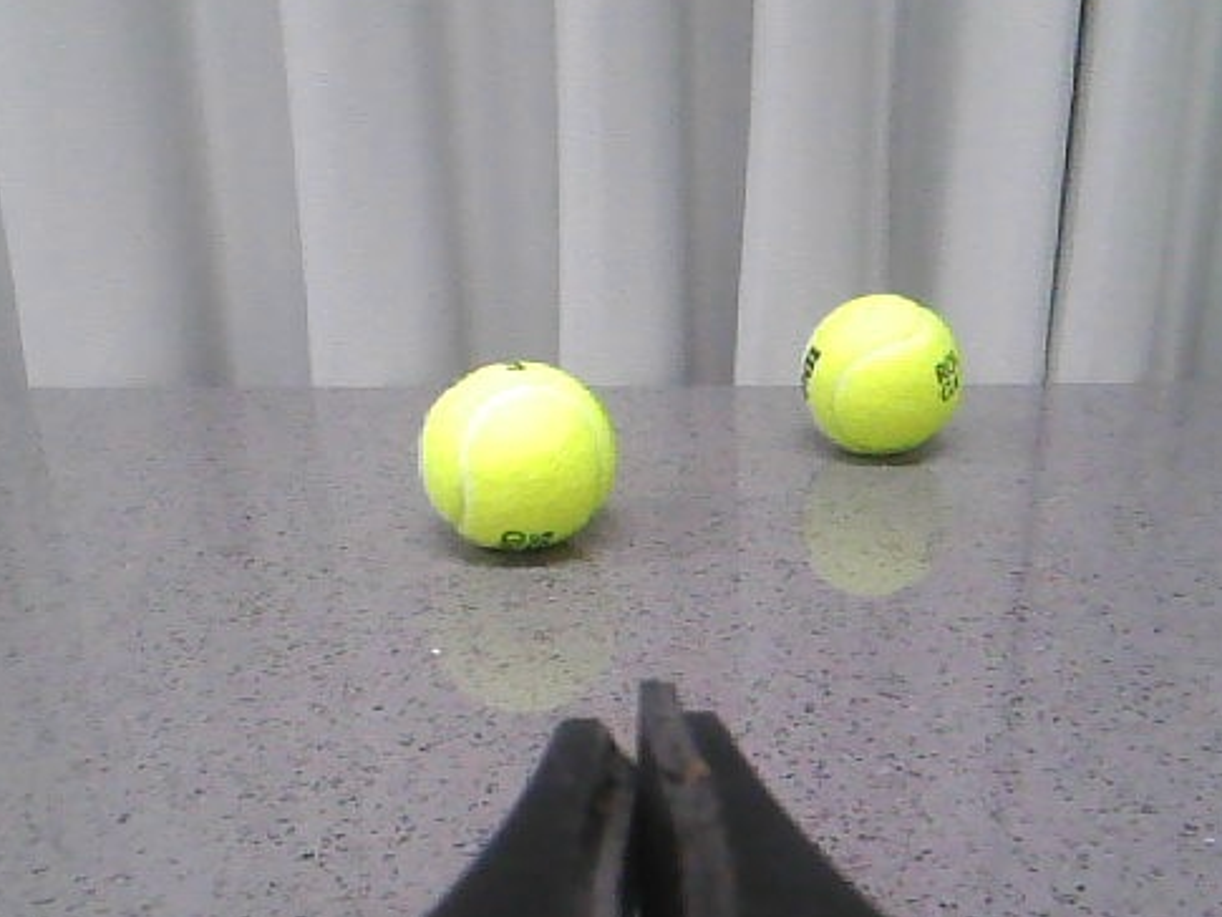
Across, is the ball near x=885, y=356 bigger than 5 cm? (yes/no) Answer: Yes.
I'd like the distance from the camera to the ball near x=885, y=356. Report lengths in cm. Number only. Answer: 52.1
